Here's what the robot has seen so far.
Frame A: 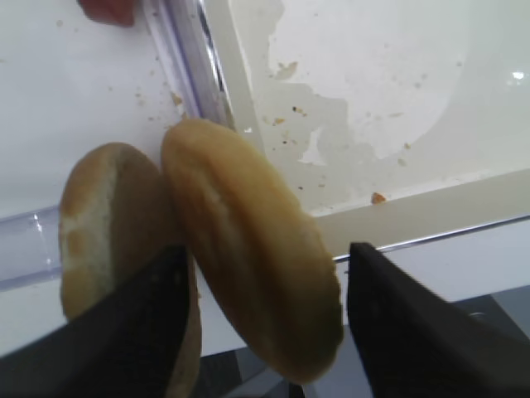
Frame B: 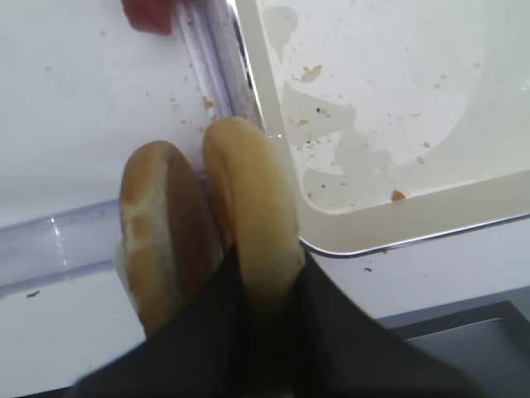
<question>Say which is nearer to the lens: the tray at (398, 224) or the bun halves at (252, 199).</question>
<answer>bun halves</answer>
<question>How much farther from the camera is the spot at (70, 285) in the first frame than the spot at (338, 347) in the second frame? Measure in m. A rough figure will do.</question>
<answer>0.04</answer>
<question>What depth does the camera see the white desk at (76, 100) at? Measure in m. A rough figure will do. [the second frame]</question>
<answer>0.18</answer>
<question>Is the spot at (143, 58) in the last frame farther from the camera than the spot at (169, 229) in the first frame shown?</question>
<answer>yes</answer>
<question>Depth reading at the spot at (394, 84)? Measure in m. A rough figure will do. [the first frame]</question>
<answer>0.17</answer>
